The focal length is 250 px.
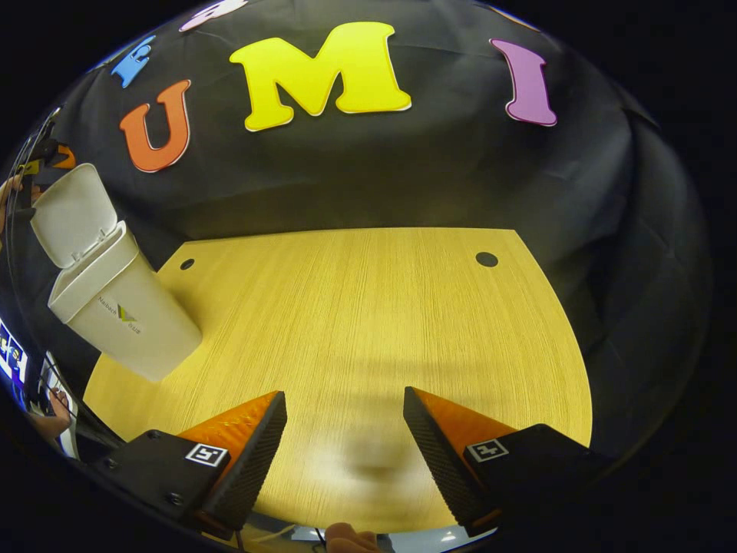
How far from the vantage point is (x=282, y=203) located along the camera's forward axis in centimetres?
58.8

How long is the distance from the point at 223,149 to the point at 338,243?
415mm

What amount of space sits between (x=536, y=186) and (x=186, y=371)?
93.5cm

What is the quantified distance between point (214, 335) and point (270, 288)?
172 mm

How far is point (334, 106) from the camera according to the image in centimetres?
39.2

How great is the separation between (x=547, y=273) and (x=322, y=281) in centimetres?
75.7

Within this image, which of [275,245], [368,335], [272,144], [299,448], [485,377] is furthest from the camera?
[275,245]

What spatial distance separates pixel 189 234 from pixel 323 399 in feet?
2.418

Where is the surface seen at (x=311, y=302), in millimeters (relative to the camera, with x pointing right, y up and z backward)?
(-112, -59, -474)

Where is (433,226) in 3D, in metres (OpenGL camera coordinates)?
(0.177, 0.151, -0.641)

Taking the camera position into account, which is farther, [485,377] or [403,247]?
[403,247]

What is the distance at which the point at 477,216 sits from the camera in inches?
23.57

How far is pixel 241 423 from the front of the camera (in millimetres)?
91

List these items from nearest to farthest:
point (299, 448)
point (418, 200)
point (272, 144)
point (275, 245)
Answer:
point (299, 448) → point (272, 144) → point (418, 200) → point (275, 245)

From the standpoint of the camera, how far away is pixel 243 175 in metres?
0.515

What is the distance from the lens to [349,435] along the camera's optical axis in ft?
0.903

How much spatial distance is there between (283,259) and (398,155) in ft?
1.287

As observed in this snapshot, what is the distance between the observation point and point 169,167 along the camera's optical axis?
0.464 meters

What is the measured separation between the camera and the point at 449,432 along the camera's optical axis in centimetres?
9.0

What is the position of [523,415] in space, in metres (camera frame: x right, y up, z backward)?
(0.244, -0.233, -0.262)

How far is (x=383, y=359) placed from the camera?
371 mm

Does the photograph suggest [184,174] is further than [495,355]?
Yes

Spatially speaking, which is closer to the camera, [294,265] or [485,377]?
[485,377]
